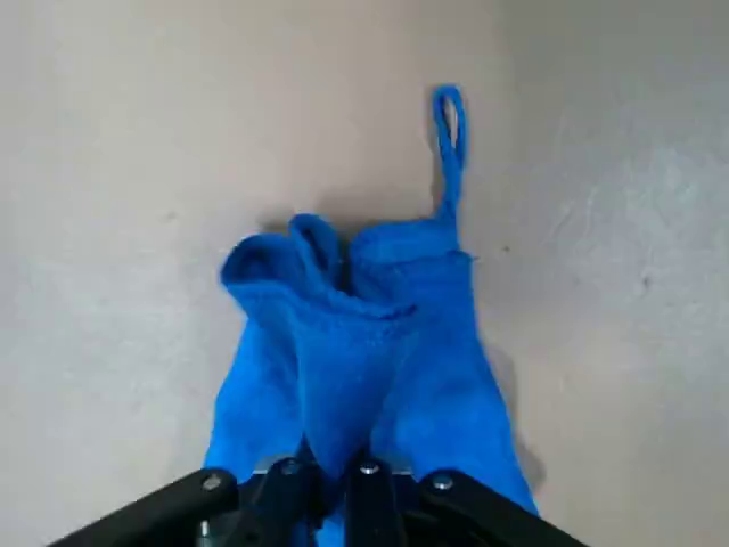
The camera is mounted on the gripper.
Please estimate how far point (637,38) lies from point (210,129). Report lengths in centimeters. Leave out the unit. 15.9
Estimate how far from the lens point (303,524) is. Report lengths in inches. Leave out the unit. 3.9
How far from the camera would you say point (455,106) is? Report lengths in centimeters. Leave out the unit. 16.2
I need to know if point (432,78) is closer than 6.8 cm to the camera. No
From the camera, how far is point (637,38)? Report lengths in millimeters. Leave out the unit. 159
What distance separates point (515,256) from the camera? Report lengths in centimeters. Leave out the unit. 17.5
